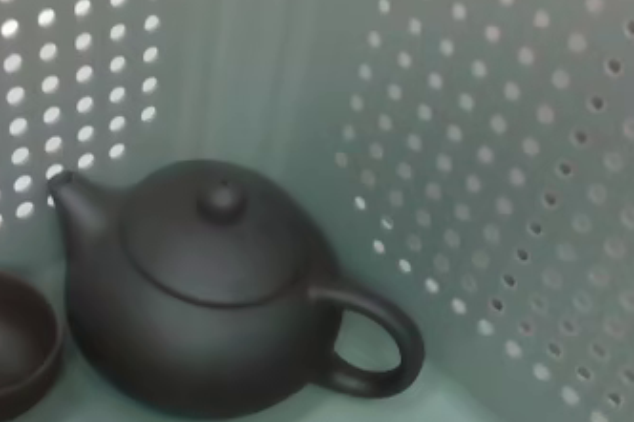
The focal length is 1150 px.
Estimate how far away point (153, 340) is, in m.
0.317
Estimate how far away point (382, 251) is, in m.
0.350
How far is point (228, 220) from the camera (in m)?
0.325
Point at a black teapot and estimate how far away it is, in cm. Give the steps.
Location: (209, 295)
Opposite edges: (223, 165), (255, 411)
Span in pixels = √((255 - 223)² + (411 - 165)²) = 248 px
Actual span ≈ 7.4 cm
Depth = focal length × actual span / span in pixels = 1150 × 7.4 / 248 = 34.3 cm
